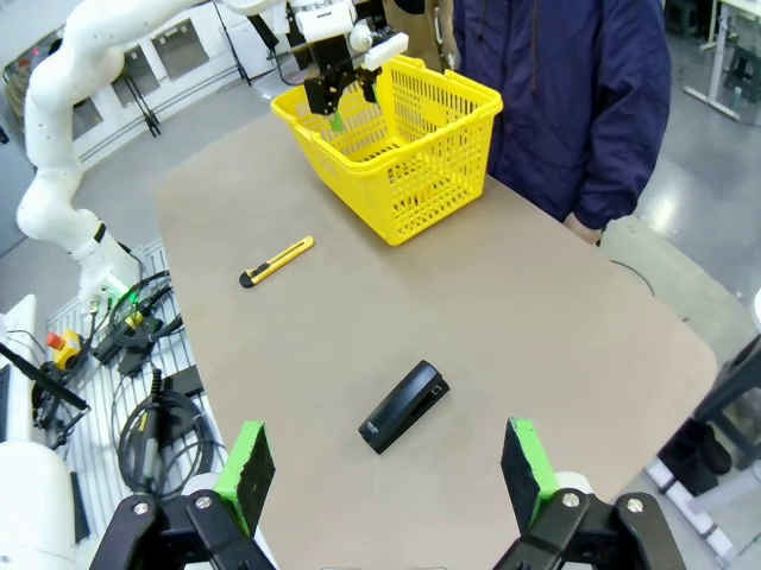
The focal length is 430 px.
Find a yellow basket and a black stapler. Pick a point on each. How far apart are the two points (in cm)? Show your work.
Yellow basket: at (406, 163), depth ≈ 55.5 cm
Black stapler: at (421, 388), depth ≈ 47.4 cm
Offset across the image ≈ 28.1 cm
Depth offset = 55.5 - 47.4 = 8.1 cm
Straight-line distance = sqrt(offset across the image^2 + depth offset^2) = sqrt(28.1^2 + 8.1^2) = 29.2 cm
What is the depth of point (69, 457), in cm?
72.7
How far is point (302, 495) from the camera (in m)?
0.470
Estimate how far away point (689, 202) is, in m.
1.761
